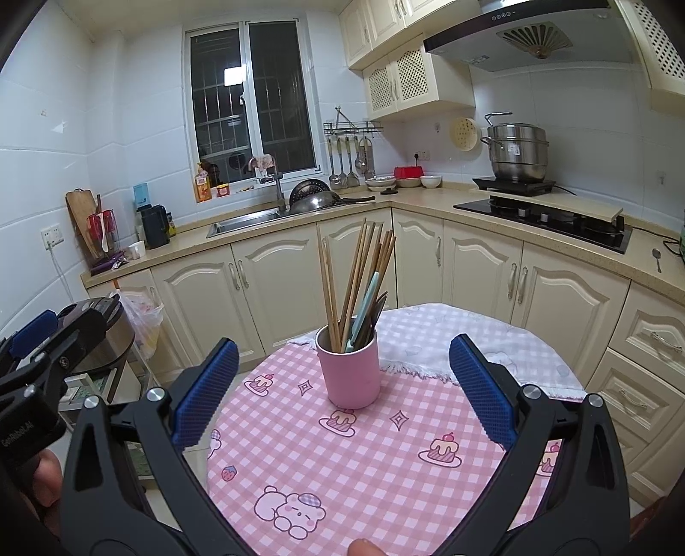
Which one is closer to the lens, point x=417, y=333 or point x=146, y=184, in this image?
point x=417, y=333
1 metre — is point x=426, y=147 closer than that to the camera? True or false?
false
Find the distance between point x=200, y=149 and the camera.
roughly 1.48 metres
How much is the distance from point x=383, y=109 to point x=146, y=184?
roughly 1.64 metres
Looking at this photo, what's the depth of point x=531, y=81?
roughly 0.83 metres
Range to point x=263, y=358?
roughly 1.39 metres
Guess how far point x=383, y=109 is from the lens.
roughly 1.59 metres
